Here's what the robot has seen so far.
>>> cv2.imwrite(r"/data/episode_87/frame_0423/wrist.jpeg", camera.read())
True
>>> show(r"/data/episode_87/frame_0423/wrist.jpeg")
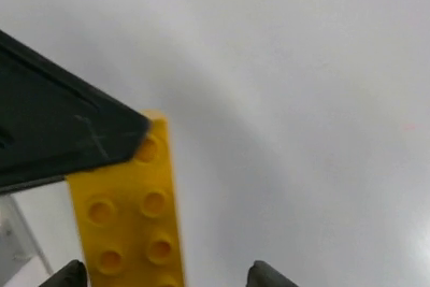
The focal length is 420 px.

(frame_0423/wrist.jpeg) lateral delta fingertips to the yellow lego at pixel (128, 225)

Left: 12 mm.

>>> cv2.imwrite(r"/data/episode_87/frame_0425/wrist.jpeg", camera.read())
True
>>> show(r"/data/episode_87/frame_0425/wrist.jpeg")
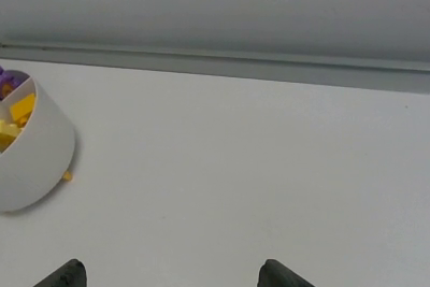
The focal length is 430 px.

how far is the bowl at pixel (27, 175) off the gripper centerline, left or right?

Left: 148 mm.

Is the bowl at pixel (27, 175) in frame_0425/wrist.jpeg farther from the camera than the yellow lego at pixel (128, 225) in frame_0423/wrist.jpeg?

Yes.

